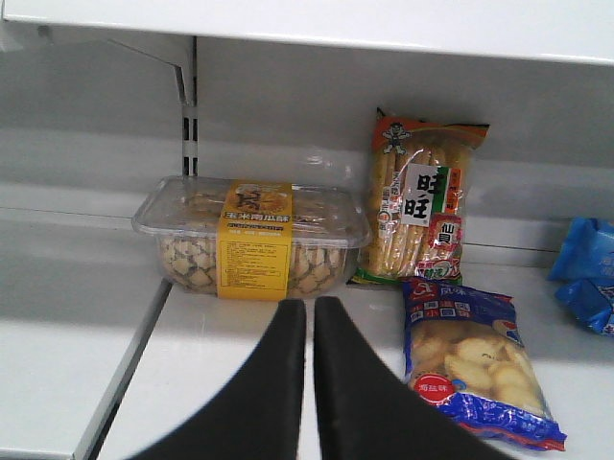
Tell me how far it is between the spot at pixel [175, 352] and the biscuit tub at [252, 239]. It's about 12.4 cm.
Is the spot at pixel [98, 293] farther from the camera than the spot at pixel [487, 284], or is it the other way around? The spot at pixel [487, 284] is further away.
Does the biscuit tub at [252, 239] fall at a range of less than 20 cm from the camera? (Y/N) N
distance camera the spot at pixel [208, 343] Approximately 44.0 cm.
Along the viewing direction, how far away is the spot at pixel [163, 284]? I'd say 53.8 cm.
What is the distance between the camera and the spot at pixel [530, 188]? The spot at pixel [530, 188] sits about 60.4 cm away.
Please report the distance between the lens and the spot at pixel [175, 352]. The spot at pixel [175, 352] sits about 42.7 cm away.
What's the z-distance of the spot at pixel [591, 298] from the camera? I'd say 50.8 cm.
